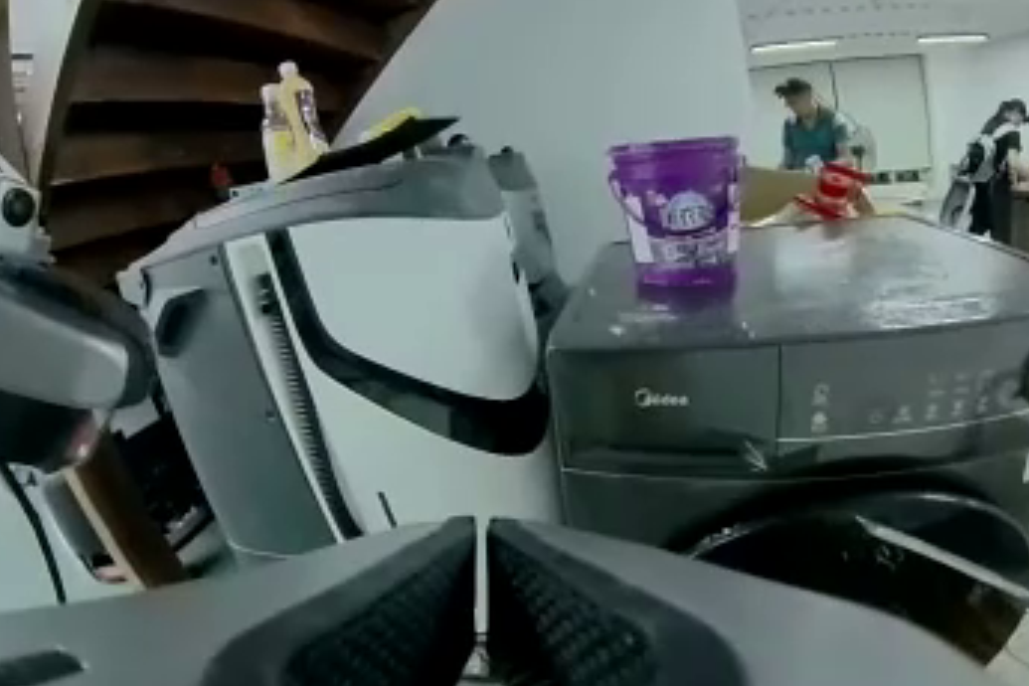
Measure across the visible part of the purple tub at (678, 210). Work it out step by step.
Real size ≈ 14.4 cm
Edges: (623, 219), (736, 214)
Apparent size = √((736 − 623)² + (219 − 214)²) = 113 px
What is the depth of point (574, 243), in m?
1.855
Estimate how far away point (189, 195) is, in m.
1.567
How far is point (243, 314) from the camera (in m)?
0.643
